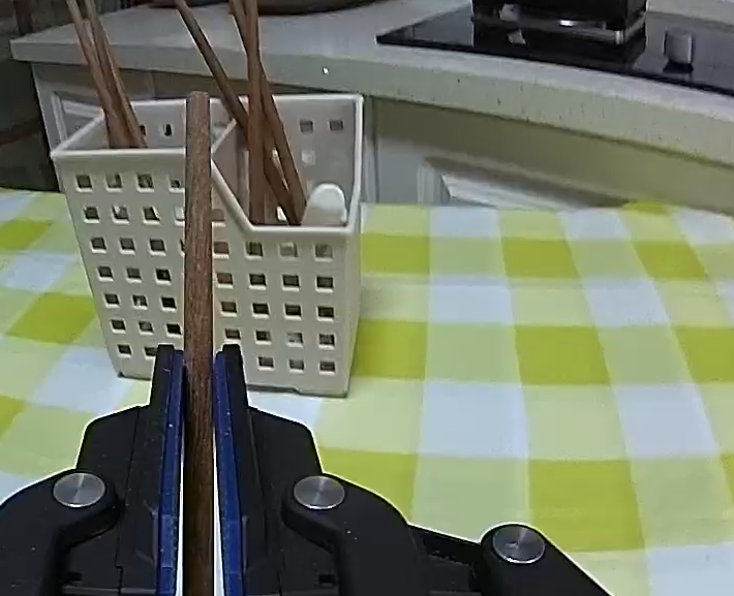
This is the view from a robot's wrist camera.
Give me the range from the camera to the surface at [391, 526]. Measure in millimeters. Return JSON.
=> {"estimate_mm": 81}
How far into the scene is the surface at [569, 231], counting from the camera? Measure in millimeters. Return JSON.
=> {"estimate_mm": 516}
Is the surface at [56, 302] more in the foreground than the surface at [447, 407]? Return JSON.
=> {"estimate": false}
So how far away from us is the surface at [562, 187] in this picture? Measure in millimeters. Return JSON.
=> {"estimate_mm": 618}
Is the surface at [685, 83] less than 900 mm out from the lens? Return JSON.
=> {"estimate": true}
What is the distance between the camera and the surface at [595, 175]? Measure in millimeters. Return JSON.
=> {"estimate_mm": 585}
